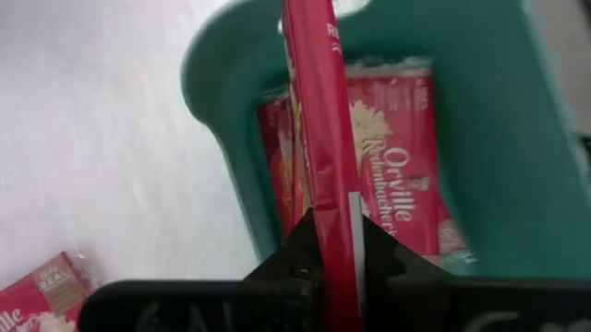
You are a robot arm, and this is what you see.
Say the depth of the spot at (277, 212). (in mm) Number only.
241
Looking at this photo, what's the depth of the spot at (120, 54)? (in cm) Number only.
26.7
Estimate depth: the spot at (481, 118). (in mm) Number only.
192
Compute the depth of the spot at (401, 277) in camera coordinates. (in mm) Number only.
58
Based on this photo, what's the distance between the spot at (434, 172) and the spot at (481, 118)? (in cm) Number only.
4.8
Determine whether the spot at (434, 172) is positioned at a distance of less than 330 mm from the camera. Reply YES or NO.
YES
